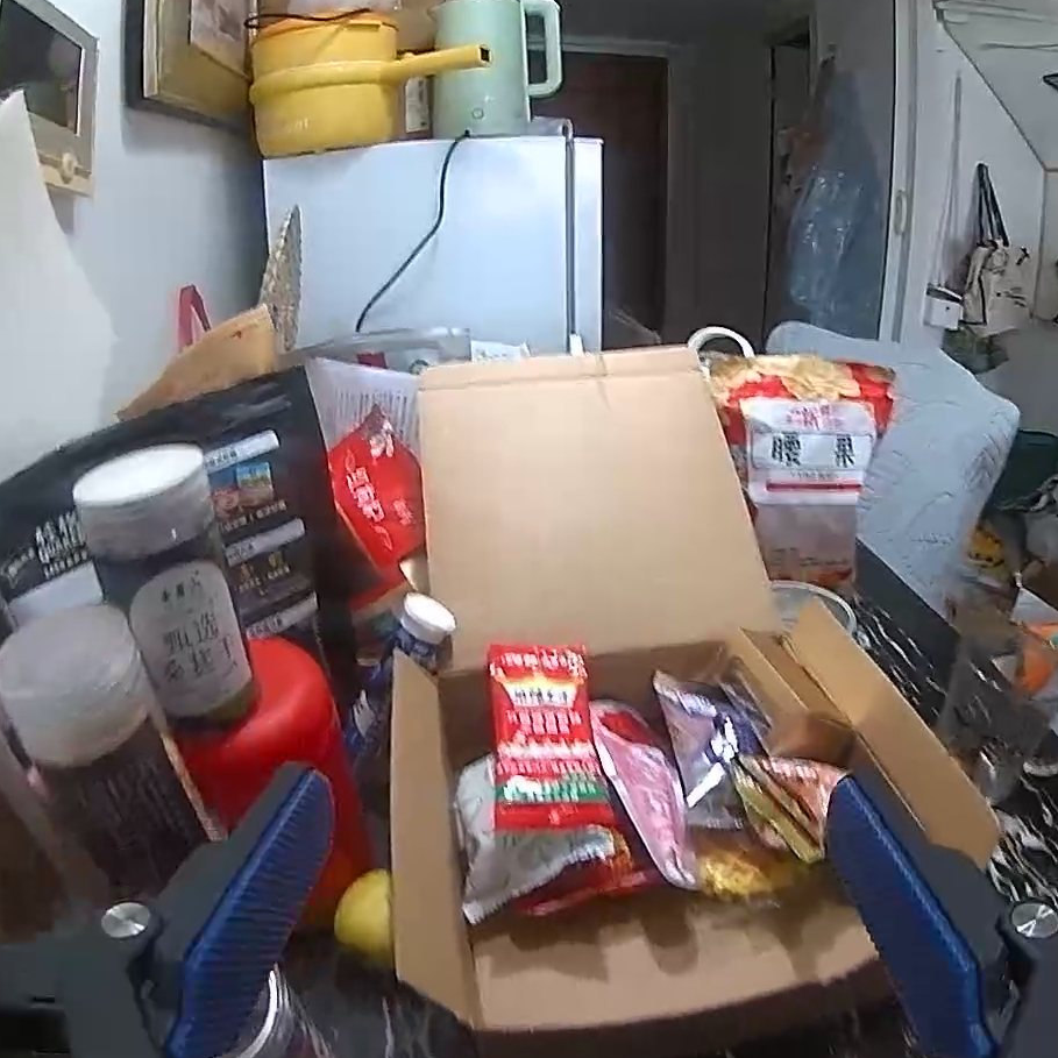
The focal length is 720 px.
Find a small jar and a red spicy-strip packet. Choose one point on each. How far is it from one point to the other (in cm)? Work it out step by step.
Small jar: at (146, 510), depth ≈ 23.2 cm
Red spicy-strip packet: at (547, 767), depth ≈ 35.8 cm
Difference in the image plane ≈ 19.0 cm
Depth difference = 35.8 - 23.2 = 12.6 cm
Distance = √(difference in the image plane² + depth difference²) = √(19.0² + 12.6²) = 22.8 cm
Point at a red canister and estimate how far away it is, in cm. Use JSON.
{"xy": [288, 725], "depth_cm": 30.8}
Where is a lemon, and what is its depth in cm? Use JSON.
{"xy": [366, 915], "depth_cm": 32.5}
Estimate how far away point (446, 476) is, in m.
0.496
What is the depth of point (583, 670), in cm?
42.8
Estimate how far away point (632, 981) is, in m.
0.340
